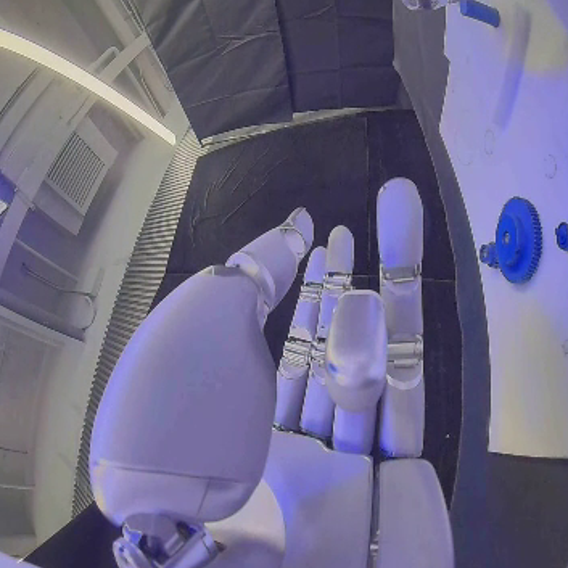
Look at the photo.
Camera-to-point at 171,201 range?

1.37 meters

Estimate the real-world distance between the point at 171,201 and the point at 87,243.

0.98 meters

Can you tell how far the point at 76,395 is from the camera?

0.95 meters

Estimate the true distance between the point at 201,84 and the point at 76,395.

1.84 meters

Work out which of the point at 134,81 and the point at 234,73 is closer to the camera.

the point at 234,73

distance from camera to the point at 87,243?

1.45 meters

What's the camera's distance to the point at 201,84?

1.09 meters

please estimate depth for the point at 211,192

1.25 meters

